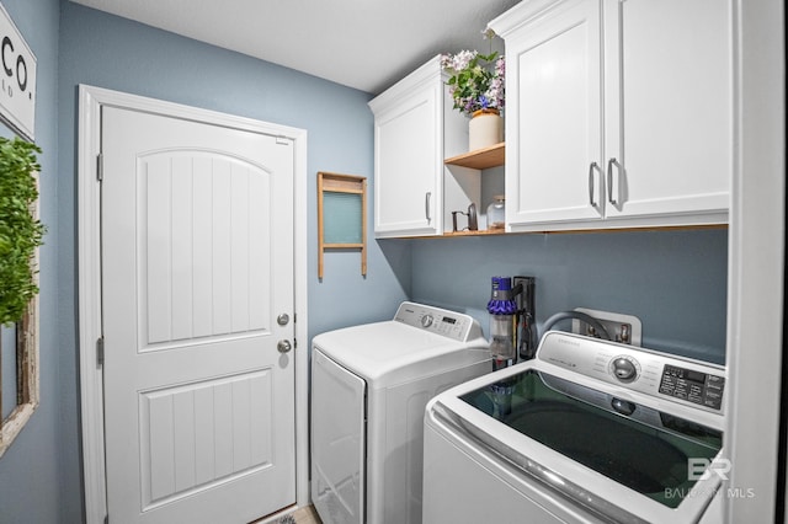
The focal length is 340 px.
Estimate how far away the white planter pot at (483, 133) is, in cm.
157.2
